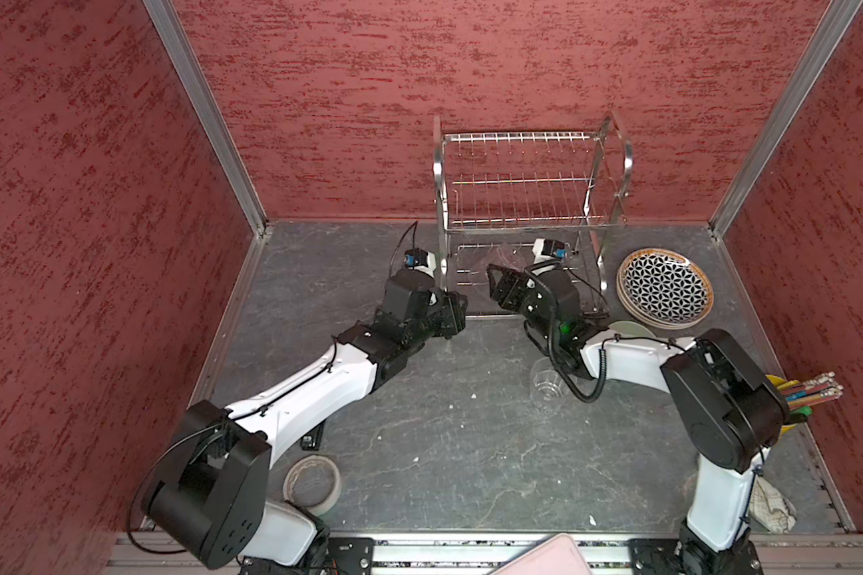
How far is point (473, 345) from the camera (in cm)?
101.4
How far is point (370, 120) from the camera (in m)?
1.033
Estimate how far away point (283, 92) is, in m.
0.990
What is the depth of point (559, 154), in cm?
112.2
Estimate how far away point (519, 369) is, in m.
0.981
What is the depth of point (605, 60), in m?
0.923
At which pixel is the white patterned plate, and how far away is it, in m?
(651, 283), 1.090 m
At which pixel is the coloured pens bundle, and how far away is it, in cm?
(826, 381), 77.3 cm
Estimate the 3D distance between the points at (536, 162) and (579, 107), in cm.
16.8
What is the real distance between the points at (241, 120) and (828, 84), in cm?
118.1
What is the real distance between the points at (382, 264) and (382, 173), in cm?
21.6
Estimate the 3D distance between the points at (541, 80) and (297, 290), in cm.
70.0
